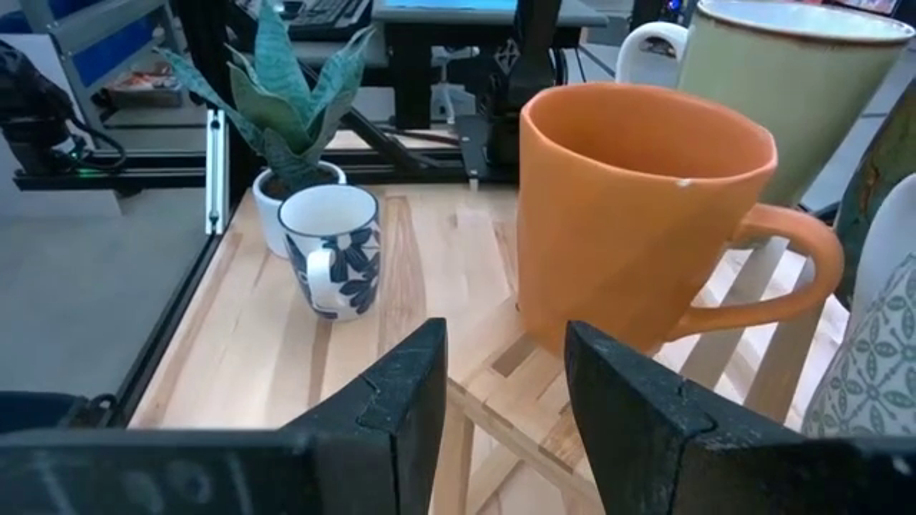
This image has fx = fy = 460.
Operator: Find how much the orange mug is above or below the end effector axis, per the wrist camera.
Robot: 1.8 cm up
Operator: The orange mug sideways from the fingers: how far?
Robot: 4.6 cm right
Operator: Would a 6 cm advance of the TCP along its approach vector fall short of the orange mug? Yes or no?
Robot: No
